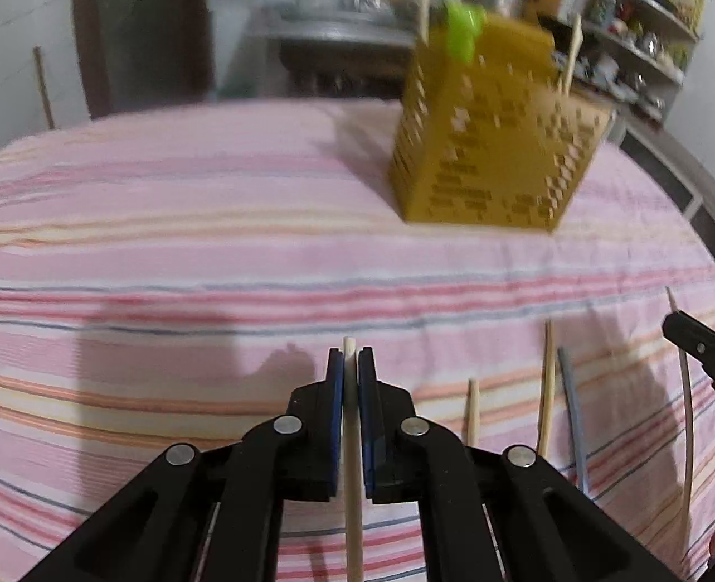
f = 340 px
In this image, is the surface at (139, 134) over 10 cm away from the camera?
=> Yes
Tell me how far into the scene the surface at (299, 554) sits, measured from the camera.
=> Approximately 11.7 cm
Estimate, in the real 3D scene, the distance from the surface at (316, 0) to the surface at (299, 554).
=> Approximately 151.2 cm
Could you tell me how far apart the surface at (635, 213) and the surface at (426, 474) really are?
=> Approximately 47.7 cm
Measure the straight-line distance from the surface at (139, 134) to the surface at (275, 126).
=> Approximately 15.0 cm
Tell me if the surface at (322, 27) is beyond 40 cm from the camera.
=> Yes
